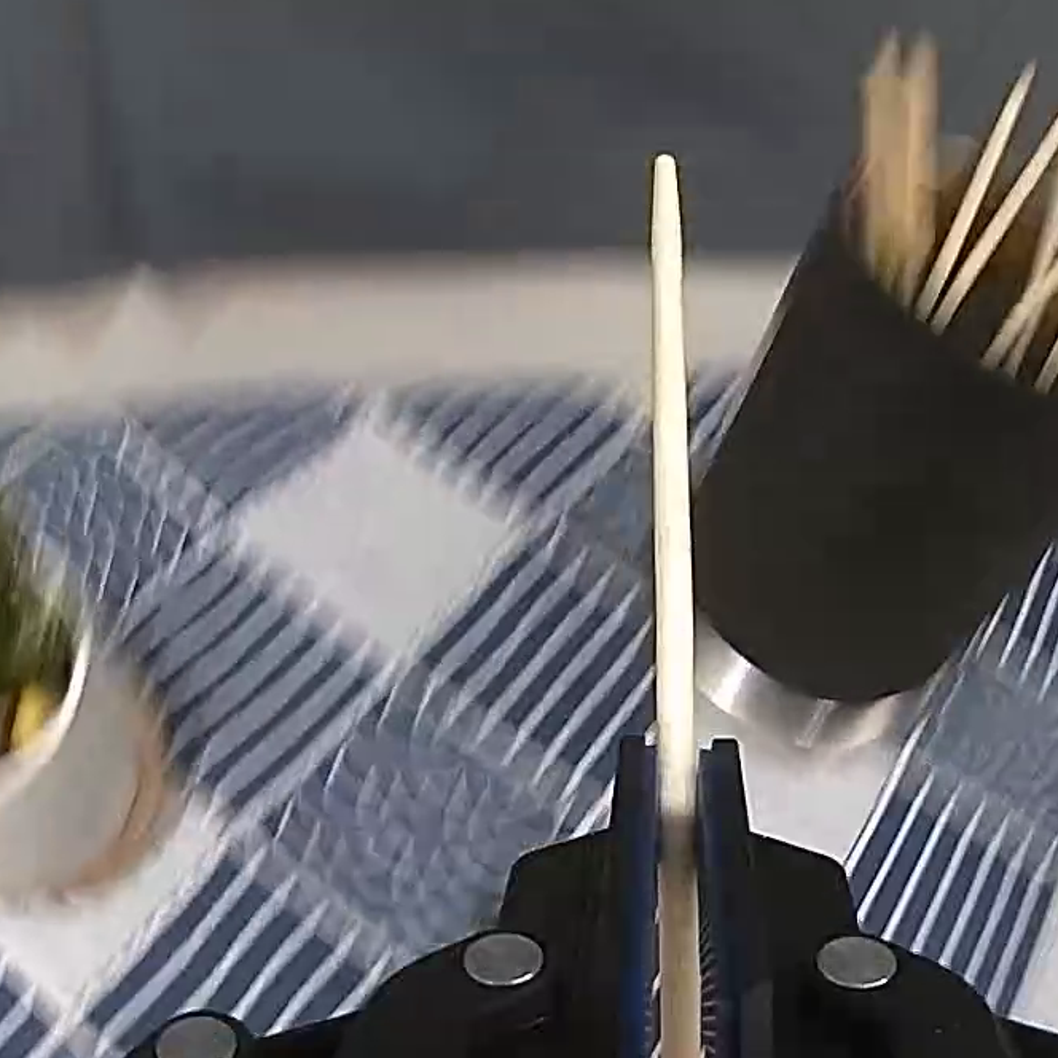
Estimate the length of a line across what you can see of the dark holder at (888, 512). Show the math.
Real size ≈ 13.5 cm
Edge pixels: (821, 704), (995, 304)
Size in the image = √((995 − 821)² + (704 − 304)²) = 436 px
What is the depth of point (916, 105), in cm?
24.7
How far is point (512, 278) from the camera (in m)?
0.421
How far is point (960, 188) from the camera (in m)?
0.264
